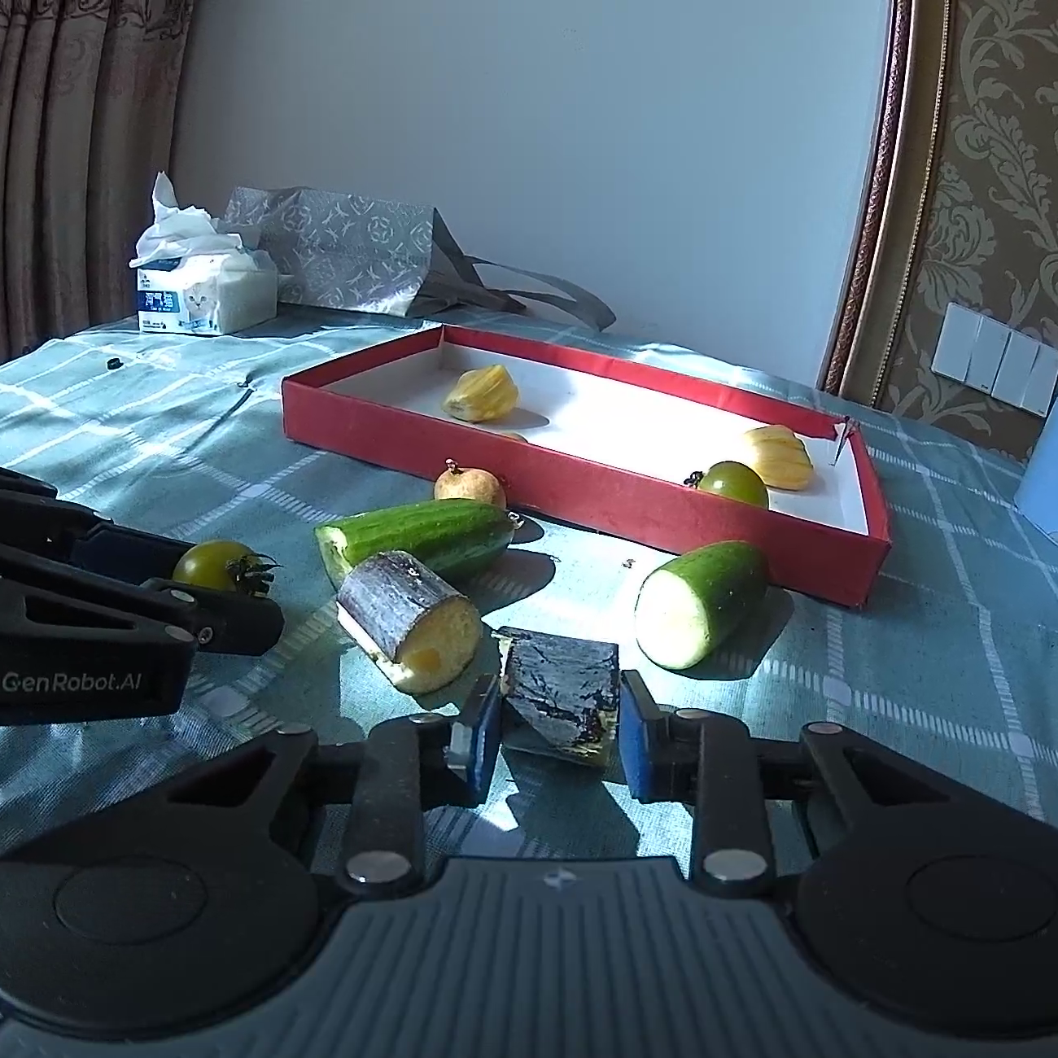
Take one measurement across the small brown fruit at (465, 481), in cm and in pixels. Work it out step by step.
True span: about 2.7 cm
Endpoints: (438, 478), (501, 486)
Span in pixels = sqrt((501 - 438)^2 + (486 - 478)^2) = 64 px
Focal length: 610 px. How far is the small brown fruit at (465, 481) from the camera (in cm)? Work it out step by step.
Distance from the camera = focal length * true span / span in pixels = 610 * 2.7 / 64 = 25.7 cm
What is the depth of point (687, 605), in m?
0.194
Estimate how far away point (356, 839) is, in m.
0.060
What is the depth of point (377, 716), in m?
0.168
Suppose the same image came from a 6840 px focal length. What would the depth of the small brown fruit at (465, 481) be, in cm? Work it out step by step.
Distance from the camera = focal length * true span / span in pixels = 6840 * 2.7 / 64 = 288.6 cm
